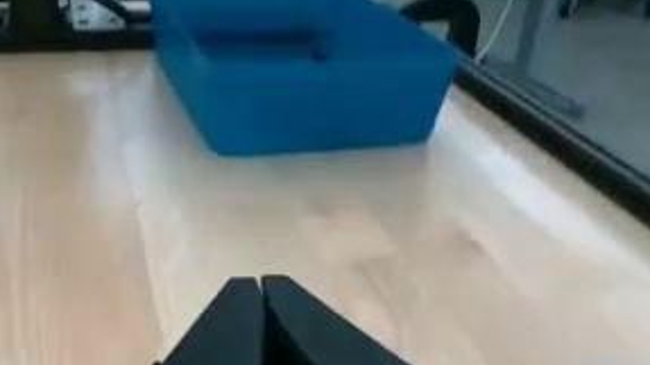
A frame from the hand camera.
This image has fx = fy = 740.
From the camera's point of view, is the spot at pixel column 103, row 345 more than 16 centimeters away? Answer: Yes
